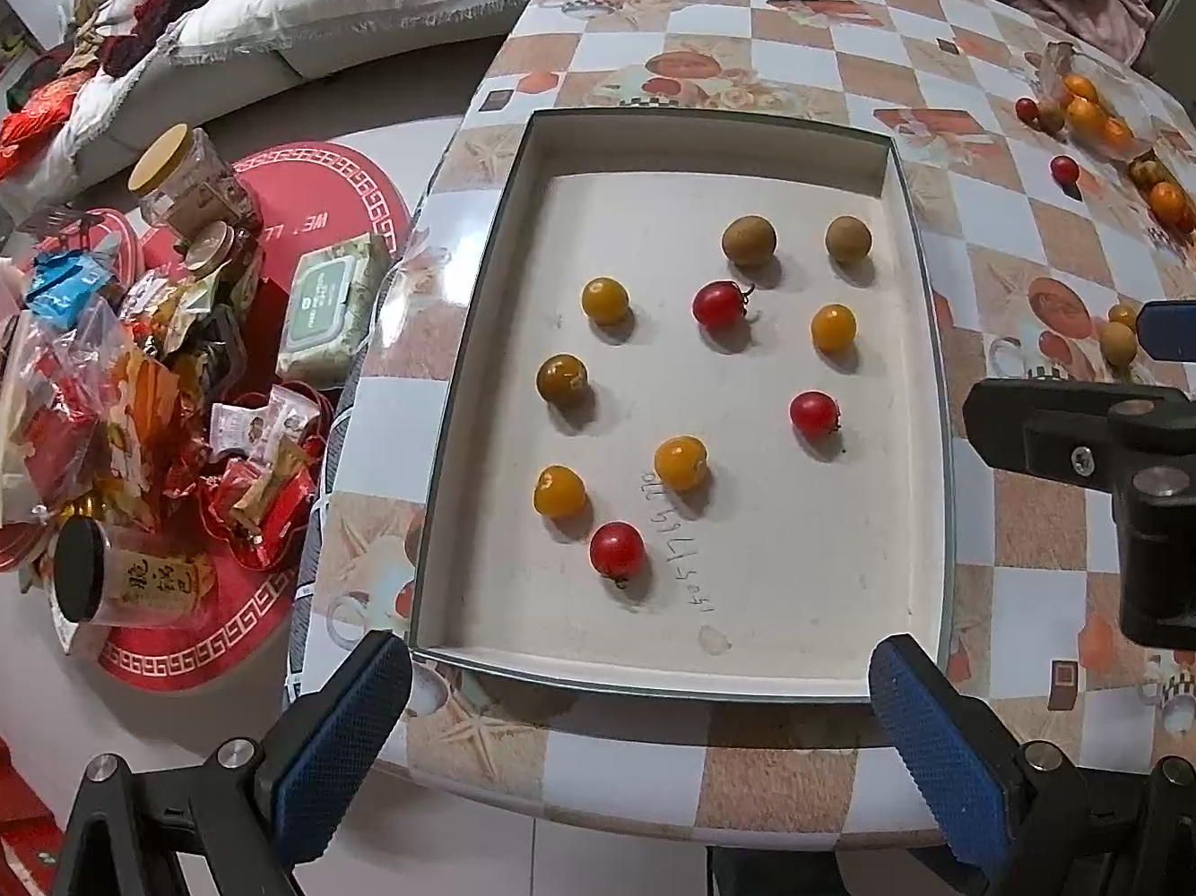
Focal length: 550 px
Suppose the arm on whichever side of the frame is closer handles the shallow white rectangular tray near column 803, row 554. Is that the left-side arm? No.
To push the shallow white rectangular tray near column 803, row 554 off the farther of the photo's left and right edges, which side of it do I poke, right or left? Right.
